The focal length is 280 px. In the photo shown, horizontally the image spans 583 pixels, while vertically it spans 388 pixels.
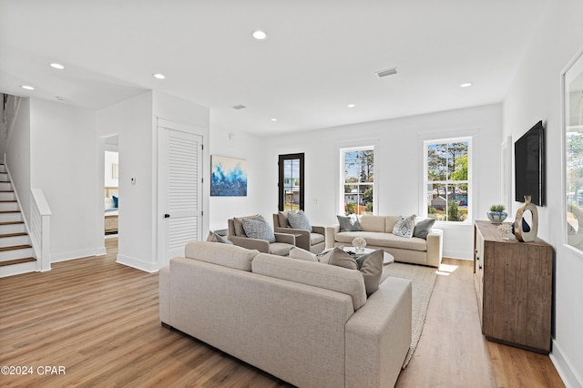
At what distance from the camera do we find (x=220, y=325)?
81.0 inches

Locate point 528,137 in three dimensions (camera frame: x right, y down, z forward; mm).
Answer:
(2224, -525, 2629)

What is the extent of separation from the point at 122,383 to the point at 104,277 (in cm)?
269

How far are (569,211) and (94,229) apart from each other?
6.56 metres

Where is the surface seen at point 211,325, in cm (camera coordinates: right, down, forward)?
(-60, 100, 212)

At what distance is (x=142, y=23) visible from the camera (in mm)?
2488

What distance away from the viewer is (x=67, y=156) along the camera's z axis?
501 cm

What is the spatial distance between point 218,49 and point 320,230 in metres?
3.63

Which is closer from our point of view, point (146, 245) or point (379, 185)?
point (146, 245)

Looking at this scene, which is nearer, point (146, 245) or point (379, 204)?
point (146, 245)

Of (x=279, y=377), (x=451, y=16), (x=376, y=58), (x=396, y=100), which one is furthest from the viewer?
(x=396, y=100)

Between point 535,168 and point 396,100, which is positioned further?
point 396,100

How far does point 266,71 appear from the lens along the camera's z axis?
11.4ft

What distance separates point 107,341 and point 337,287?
2019mm

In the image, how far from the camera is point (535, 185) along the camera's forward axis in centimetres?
247

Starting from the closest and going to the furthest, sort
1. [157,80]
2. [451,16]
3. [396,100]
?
[451,16]
[157,80]
[396,100]

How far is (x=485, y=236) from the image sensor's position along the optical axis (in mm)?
2545

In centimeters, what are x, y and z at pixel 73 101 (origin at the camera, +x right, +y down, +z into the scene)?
(-366, -155, 470)

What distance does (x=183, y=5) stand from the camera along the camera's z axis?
2.25 m

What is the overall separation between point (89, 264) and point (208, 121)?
3.12 m

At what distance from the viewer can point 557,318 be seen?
2055 mm

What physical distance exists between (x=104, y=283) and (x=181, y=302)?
82.7 inches

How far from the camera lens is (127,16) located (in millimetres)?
2396
